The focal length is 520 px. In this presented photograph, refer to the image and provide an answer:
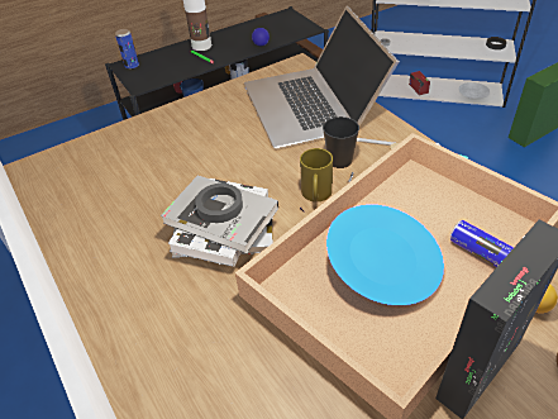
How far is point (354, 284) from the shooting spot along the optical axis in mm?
1009

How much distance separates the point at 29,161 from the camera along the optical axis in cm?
142.9

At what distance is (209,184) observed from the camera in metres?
1.206

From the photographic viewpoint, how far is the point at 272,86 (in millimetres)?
1605

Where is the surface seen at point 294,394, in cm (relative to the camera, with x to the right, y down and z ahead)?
(2.7, 32.5, 91.4)

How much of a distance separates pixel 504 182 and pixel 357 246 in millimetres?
381

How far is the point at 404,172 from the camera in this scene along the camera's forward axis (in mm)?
1302

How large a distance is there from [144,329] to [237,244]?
0.802 ft

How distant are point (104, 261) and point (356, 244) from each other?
0.553m

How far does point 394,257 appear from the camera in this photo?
1082mm

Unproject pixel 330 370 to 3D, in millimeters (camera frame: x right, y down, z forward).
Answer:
(94, 290, 935)

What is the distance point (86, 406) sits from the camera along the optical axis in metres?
0.651

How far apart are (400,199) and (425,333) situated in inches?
14.46

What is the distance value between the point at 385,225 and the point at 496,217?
27.2cm

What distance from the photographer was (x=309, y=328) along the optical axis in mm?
919

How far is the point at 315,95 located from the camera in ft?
5.103

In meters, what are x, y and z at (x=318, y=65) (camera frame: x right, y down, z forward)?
(0.126, -0.460, 1.647)
